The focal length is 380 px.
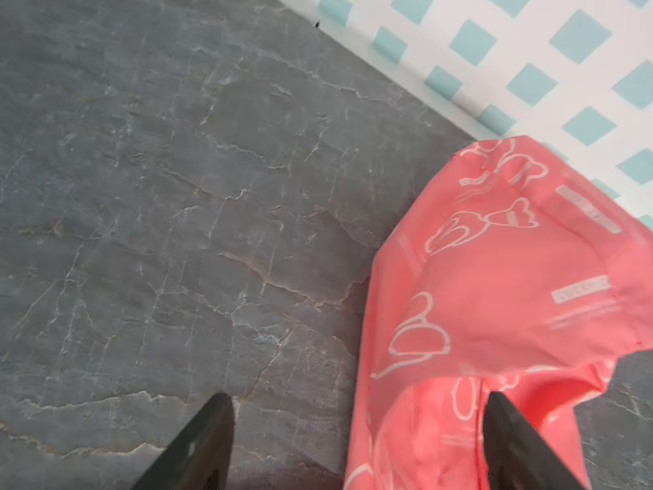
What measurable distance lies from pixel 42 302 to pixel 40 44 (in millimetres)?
155

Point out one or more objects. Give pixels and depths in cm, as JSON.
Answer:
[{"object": "hood", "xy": [512, 281], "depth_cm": 17.2}]

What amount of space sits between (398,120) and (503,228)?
14.5cm

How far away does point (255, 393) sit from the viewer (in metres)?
0.220

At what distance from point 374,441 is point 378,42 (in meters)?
0.306

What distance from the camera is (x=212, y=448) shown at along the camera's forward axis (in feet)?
0.307

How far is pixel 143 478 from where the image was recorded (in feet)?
0.248

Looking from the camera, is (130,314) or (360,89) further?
(360,89)

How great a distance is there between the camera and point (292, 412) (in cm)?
22.2

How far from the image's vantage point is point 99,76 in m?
0.248

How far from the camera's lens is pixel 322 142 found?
0.277 metres

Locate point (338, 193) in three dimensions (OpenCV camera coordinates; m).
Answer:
(0.010, -0.035, 0.269)

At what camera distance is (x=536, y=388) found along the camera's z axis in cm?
24.4

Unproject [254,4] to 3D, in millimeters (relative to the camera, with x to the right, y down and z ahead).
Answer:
(-58, -184, 298)

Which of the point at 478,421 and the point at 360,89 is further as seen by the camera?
the point at 360,89

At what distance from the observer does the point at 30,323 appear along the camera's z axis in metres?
0.204

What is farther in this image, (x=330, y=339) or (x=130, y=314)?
(x=330, y=339)

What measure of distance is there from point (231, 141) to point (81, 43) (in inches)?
4.46
